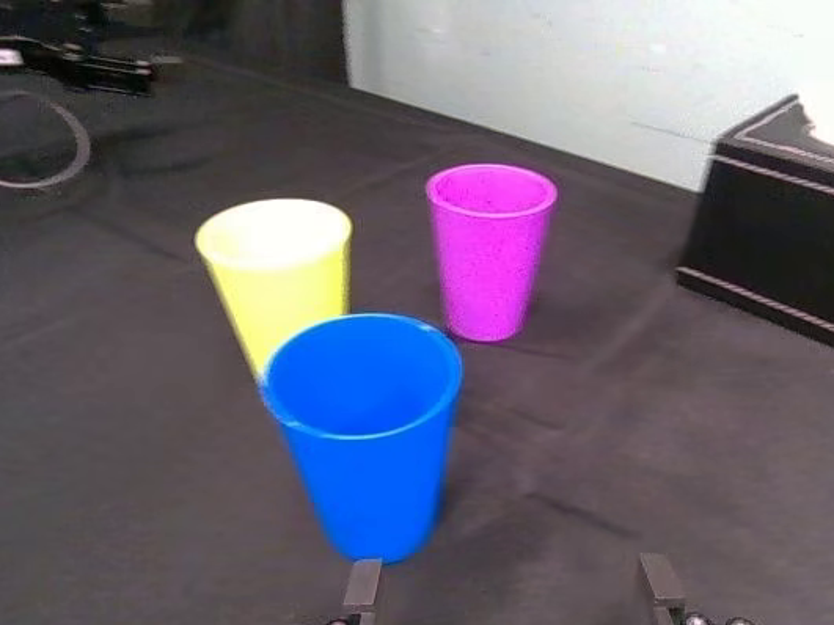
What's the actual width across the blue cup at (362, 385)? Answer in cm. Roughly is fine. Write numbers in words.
Six centimetres.
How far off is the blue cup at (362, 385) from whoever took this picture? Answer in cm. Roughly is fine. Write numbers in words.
Twenty-four centimetres.
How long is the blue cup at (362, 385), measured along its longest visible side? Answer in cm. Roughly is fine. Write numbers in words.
Nine centimetres.
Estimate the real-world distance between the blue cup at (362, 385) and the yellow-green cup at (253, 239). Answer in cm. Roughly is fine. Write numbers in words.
Eleven centimetres.
